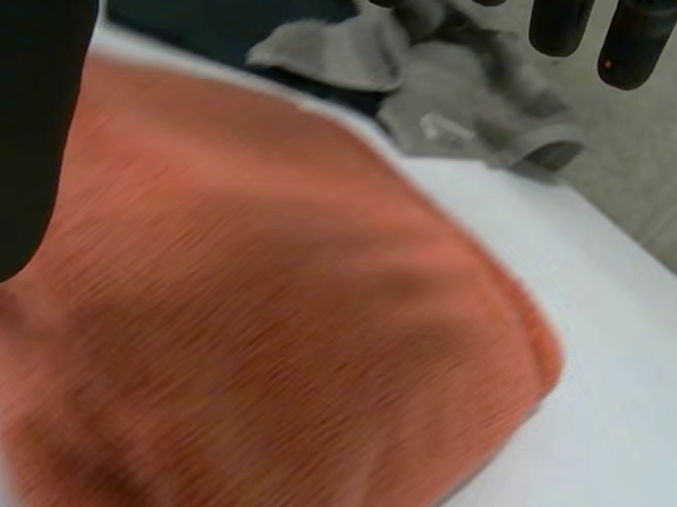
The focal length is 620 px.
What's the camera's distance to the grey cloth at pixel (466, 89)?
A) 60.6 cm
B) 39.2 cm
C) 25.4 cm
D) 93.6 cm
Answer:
A
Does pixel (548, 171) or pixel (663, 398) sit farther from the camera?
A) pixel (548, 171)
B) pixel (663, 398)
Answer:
A
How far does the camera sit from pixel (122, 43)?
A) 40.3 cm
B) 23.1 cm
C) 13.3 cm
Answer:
A
